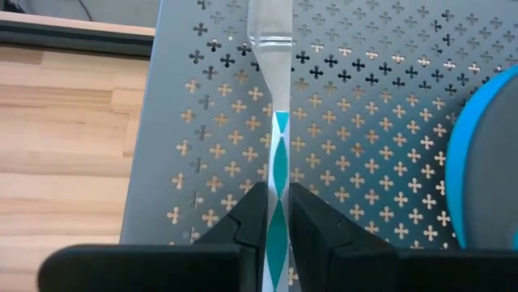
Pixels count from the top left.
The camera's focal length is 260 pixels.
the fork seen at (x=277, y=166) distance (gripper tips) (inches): 0.4
